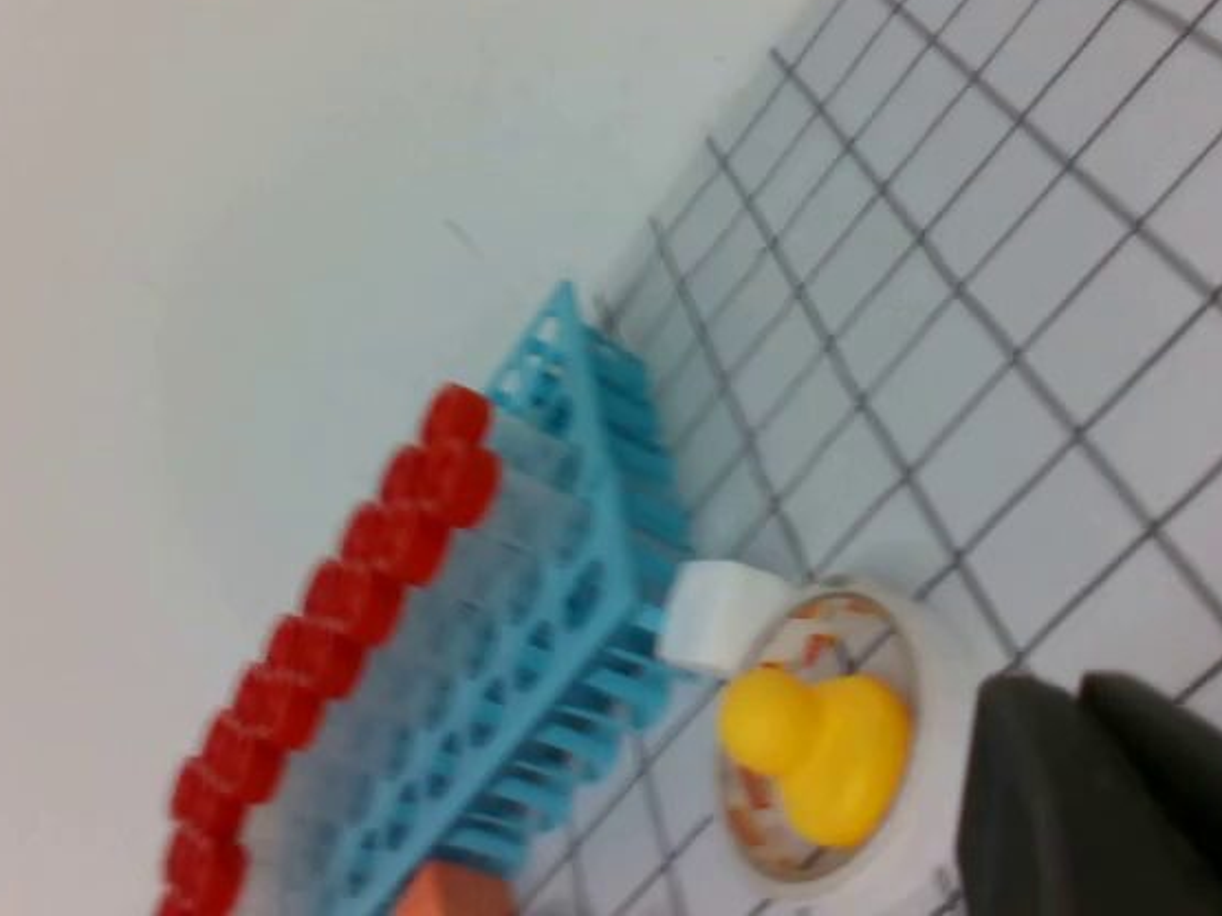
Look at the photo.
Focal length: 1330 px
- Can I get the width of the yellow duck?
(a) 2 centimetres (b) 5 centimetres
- (b)
